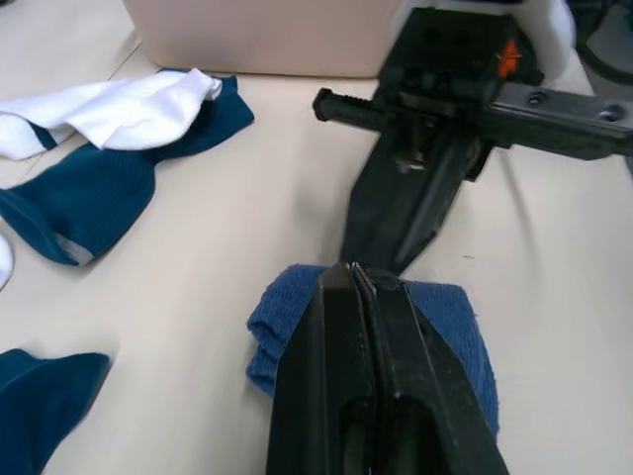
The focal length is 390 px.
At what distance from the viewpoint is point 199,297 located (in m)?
0.20

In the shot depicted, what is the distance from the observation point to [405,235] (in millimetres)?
116

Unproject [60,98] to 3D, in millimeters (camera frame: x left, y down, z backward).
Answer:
(189, -102, -286)

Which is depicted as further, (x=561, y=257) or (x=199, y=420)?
(x=561, y=257)

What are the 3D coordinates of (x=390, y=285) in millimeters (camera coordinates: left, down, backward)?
(-14, 10, -77)

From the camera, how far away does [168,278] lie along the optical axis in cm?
20.5

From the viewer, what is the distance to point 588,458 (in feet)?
0.46

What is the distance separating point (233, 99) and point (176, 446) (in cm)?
22.0

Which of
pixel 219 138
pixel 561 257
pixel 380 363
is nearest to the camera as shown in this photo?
pixel 380 363

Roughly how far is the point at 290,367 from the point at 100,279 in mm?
180

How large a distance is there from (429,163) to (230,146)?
17.9 cm

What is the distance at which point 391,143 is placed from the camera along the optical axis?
5.16 inches

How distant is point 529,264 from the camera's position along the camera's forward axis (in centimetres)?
19.4

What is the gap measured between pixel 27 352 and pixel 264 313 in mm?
120

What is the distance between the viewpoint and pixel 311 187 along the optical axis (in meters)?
0.24

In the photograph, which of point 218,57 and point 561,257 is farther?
point 218,57

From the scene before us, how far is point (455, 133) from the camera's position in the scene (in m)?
0.12

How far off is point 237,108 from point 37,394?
20.6cm

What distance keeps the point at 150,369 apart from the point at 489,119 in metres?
0.17

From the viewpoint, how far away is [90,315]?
19.4 cm

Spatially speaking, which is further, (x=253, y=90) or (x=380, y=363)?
(x=253, y=90)

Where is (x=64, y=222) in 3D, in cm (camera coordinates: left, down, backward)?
(14.1, -0.8, -21.7)

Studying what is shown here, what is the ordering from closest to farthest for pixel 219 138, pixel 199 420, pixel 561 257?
pixel 199 420 → pixel 561 257 → pixel 219 138
